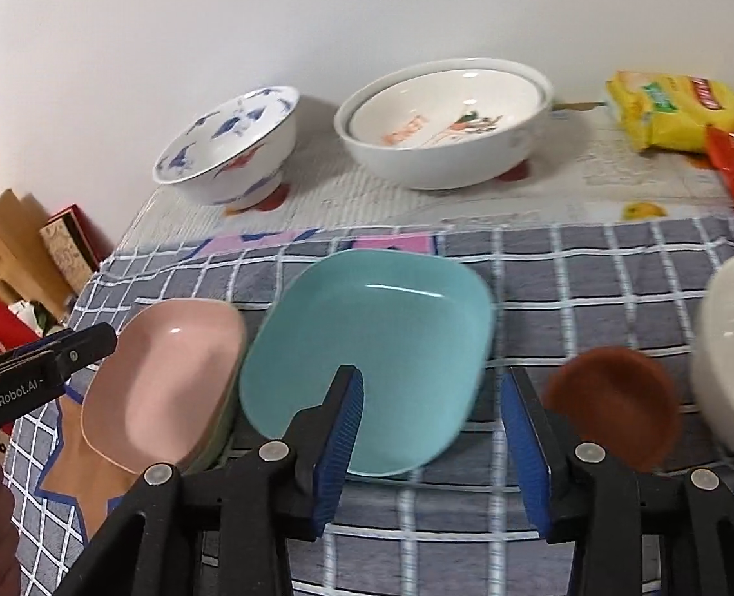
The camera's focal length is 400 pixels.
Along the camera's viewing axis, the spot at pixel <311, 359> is 26 cm out.
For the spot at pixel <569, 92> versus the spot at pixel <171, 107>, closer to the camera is the spot at pixel <569, 92>.
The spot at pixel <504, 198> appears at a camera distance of 30 cm.
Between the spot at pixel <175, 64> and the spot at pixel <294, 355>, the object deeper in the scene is the spot at pixel <175, 64>.
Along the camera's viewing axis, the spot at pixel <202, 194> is 36 cm out.
